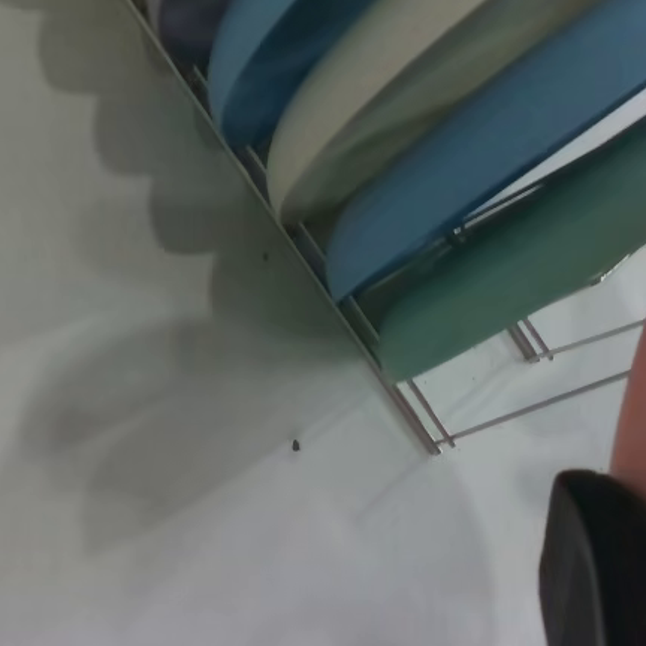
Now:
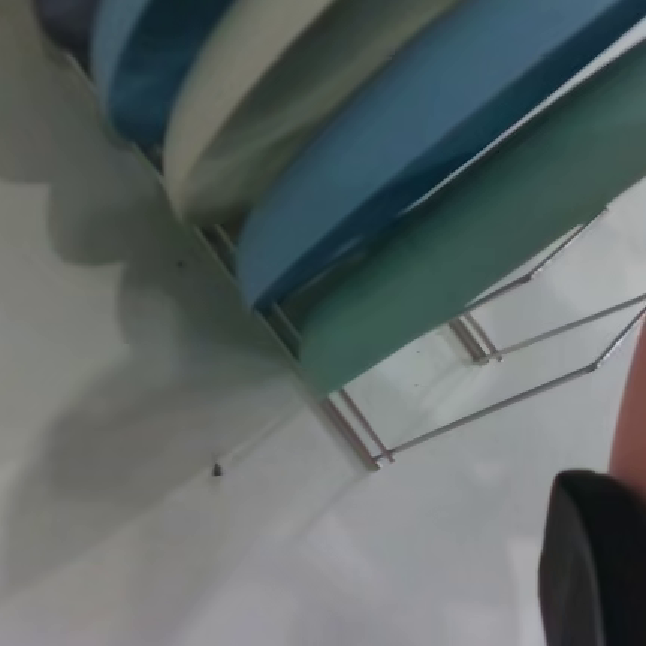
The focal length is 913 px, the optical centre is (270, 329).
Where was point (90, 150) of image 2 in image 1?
[186, 148]
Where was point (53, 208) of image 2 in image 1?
[153, 201]
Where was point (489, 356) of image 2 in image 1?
[541, 355]
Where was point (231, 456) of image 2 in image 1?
[306, 435]
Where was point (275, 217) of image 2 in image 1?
[374, 214]
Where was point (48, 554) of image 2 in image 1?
[147, 515]
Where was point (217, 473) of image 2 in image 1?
[296, 448]
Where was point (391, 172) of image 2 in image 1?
[490, 176]
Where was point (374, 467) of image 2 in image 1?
[435, 451]
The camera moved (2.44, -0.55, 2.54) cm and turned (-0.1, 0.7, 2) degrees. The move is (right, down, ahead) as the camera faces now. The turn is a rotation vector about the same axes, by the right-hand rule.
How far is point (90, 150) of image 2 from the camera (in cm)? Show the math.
In image 1: (186, 148)
Lens distortion: small
Without the rotation = (186, 148) rotated by (0.1, -0.7, -2) degrees = (168, 149)
Disparity in x = 168 − 90 = 78 px
Pixels from centre = 168 − 270 = -102 px
Depth = (focal length × move right − pixels from centre × move ahead) ÷ disparity = (913 × 2.44 − (-102) × 2.54) ÷ 78 = (2227.72 − (-259.08)) ÷ 78 = 2486.8 ÷ 78 = 31.9 cm
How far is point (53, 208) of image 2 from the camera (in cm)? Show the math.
In image 1: (153, 201)
Lens distortion: small
Without the rotation = (153, 201) rotated by (0.1, -0.7, -2) degrees = (137, 204)
Disparity in x = 137 − 53 = 84 px
Pixels from centre = 137 − 270 = -133 px
Depth = (focal length × move right − pixels from centre × move ahead) ÷ disparity = (913 × 2.44 − (-133) × 2.54) ÷ 84 = (2227.72 − (-337.82)) ÷ 84 = 2565.54 ÷ 84 = 30.5 cm
